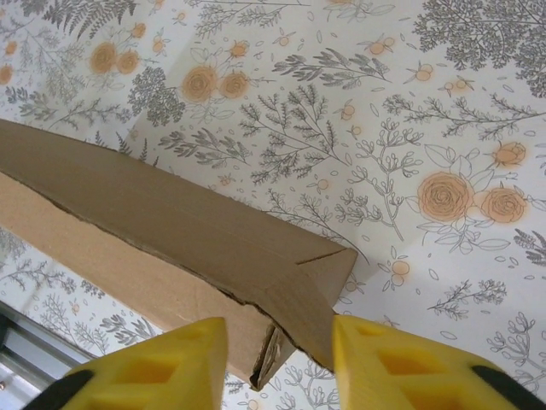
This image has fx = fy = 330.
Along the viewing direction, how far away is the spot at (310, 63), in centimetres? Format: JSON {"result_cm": 31.2}
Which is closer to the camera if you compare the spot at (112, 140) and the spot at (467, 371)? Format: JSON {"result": "spot at (467, 371)"}
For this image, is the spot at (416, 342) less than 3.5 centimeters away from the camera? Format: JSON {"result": false}
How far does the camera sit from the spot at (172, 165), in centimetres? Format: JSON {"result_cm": 34.8}
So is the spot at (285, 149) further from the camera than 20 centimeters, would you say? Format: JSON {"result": true}
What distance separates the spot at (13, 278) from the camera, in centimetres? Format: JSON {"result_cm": 40.3}
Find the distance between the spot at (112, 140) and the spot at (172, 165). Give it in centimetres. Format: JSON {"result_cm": 9.2}
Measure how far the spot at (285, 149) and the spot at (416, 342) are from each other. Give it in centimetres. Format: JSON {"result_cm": 25.1}
